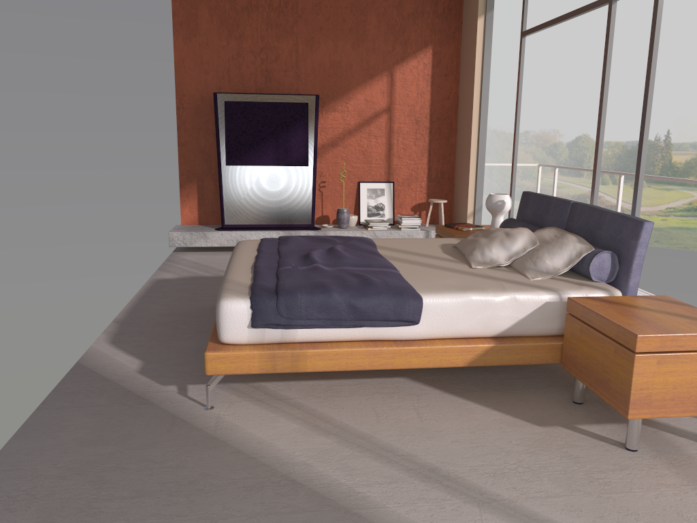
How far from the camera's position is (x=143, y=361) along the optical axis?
372cm

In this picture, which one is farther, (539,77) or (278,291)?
(539,77)

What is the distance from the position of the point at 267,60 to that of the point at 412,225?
2.64 m

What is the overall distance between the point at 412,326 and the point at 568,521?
4.08 ft

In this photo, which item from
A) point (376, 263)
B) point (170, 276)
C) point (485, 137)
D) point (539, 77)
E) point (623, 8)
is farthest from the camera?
point (539, 77)

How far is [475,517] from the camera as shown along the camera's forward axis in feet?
7.33

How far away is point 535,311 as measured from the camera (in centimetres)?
326

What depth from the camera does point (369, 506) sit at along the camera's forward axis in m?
2.29

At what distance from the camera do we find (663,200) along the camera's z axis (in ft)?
69.7

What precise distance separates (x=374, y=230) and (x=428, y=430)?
456cm

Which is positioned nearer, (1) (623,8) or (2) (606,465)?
(2) (606,465)

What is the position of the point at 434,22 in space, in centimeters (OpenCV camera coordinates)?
(106, -294, 741)

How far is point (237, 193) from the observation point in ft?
23.2

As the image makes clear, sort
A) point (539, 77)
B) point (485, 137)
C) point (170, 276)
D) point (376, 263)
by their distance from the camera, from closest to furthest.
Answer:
1. point (376, 263)
2. point (170, 276)
3. point (485, 137)
4. point (539, 77)

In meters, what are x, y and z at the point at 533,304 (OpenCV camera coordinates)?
(1.00, 0.23, 3.25)

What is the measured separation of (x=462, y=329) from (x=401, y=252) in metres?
1.17

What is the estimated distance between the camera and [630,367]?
2.61 m

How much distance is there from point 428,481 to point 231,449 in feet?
2.90

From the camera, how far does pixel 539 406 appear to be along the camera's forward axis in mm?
3173

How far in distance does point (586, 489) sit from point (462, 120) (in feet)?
18.9

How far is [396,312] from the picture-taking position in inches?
123

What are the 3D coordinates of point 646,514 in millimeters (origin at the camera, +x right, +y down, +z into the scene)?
(1119, 948, 2263)

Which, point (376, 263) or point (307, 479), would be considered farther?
point (376, 263)
